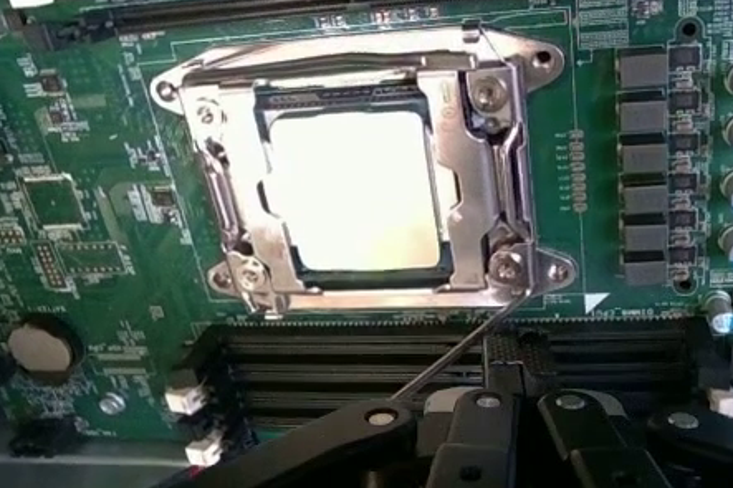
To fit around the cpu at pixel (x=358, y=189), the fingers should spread 4.4 cm.
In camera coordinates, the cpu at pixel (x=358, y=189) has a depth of 16.1 cm.
